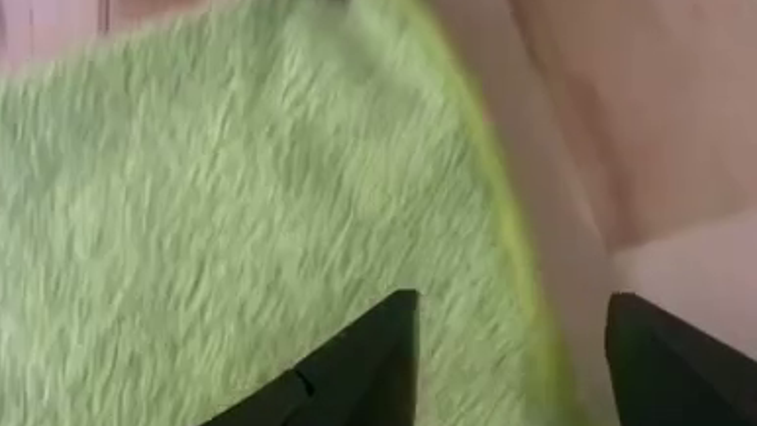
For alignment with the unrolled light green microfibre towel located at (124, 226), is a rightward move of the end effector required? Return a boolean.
false
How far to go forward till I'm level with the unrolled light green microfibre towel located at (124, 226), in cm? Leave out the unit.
5.3
